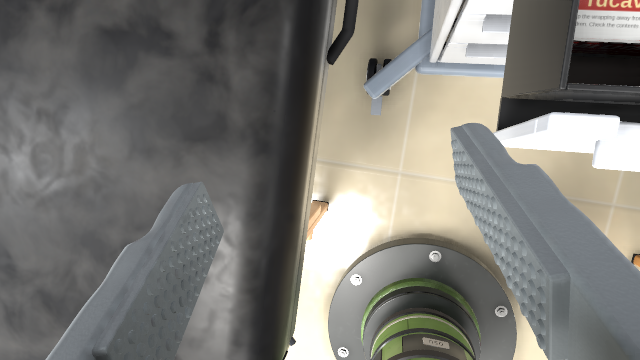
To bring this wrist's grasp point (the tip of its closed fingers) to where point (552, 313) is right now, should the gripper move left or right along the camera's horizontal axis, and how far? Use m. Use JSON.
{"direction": "right", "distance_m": 0.038}

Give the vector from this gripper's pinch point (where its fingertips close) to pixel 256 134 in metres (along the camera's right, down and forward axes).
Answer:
(-0.052, -0.034, 0.175)

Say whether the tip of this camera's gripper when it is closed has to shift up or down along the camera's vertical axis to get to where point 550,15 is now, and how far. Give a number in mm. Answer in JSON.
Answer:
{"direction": "up", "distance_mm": 82}

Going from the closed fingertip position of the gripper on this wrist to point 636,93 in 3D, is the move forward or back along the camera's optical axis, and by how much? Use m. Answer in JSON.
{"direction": "forward", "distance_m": 0.041}

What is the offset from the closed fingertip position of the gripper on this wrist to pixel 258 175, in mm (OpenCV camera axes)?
(-51, -3, 181)

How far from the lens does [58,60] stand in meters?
0.34

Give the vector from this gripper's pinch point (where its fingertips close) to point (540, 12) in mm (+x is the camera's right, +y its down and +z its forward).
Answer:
(116, -90, 81)

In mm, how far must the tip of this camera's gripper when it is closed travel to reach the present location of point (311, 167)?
257

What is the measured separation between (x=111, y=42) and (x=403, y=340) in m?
0.65

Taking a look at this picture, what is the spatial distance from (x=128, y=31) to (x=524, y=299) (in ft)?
1.09

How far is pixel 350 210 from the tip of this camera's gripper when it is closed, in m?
0.84

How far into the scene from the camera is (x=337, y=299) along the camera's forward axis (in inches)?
38.43

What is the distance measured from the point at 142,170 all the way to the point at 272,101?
120mm

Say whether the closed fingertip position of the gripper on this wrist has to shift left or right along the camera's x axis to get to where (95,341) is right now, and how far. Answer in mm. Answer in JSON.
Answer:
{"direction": "left", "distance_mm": 49}

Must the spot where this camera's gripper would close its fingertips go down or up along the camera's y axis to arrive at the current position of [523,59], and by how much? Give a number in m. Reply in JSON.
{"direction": "up", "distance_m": 0.071}

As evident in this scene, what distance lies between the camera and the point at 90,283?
0.36 metres

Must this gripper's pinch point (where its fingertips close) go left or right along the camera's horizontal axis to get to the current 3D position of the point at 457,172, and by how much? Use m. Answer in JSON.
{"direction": "right", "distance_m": 0.041}

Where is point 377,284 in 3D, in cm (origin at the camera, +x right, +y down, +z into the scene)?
(13.1, 23.8, 95.3)

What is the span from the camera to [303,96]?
33.1cm

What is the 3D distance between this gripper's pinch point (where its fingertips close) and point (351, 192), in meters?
0.83
